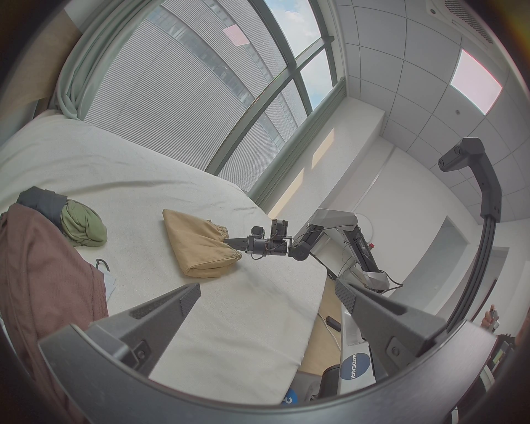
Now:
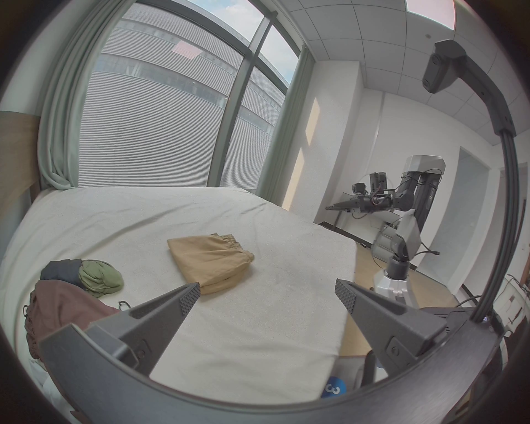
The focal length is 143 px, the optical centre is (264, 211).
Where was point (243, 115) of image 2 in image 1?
[261, 120]
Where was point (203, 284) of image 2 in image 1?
[193, 266]
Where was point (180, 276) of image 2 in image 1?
[169, 251]
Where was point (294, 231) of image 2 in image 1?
hidden
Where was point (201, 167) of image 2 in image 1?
[205, 152]
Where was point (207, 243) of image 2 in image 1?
[202, 228]
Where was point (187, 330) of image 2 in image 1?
hidden
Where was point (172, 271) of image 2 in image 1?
[162, 244]
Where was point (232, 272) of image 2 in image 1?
[221, 262]
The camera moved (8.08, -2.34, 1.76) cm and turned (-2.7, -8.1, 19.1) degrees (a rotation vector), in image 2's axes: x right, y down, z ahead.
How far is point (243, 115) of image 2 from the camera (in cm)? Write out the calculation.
Match in image 1: (261, 120)
Lens distortion: too large to triangulate
Depth ≈ 144.6 cm
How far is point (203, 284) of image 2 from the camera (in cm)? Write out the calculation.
Match in image 1: (193, 266)
Lens distortion: too large to triangulate
Depth ≈ 33.4 cm
